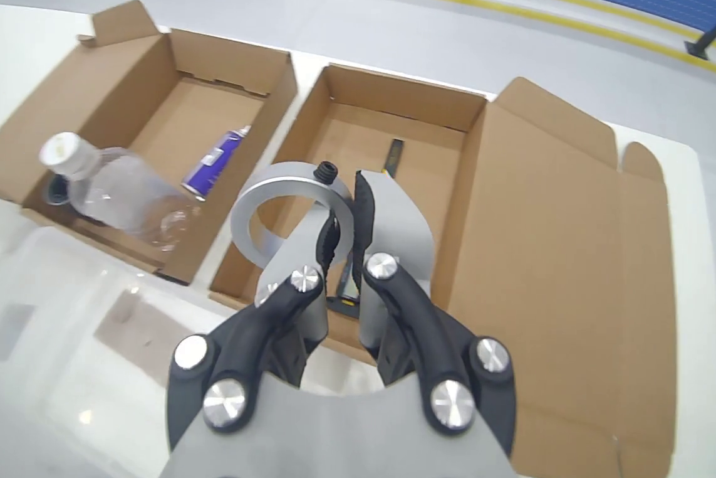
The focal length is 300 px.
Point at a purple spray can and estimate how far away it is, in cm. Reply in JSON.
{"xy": [218, 162], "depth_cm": 36.2}
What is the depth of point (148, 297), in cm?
33.8
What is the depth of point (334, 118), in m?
0.43
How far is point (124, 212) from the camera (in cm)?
25.6
